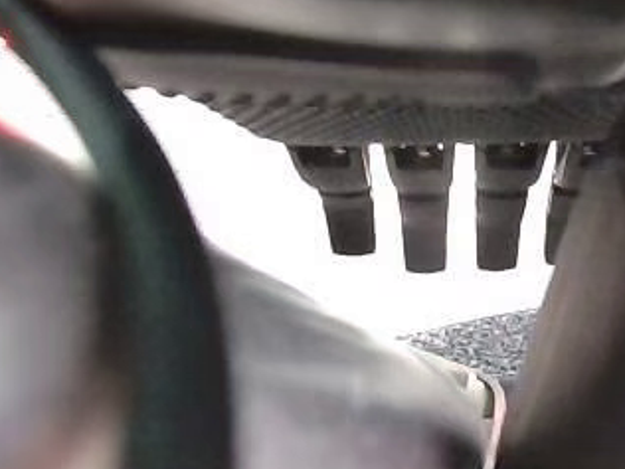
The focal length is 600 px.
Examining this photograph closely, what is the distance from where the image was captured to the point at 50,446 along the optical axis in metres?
0.06

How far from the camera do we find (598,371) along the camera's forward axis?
0.211ft

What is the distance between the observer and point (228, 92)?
7.8 cm

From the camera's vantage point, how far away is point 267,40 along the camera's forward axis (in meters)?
0.07

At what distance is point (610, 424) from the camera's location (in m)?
0.06

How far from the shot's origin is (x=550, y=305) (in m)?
0.08

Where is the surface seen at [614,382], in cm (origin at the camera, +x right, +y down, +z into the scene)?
(3.4, 1.7, 6.2)

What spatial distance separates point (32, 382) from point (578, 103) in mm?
60

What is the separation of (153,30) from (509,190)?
0.09 meters

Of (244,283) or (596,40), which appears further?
(244,283)

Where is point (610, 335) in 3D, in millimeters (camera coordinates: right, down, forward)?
(33, 11, 62)

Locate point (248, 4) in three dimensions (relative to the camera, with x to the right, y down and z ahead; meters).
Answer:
(-0.005, -0.021, 0.062)

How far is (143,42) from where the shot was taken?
71 mm

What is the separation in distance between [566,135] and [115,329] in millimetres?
58

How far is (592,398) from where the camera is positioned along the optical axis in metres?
0.07

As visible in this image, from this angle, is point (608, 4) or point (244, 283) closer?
point (608, 4)

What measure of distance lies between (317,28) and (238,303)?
0.104ft

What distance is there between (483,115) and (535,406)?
40mm

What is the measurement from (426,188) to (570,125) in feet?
0.24

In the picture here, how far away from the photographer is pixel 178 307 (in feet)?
0.22
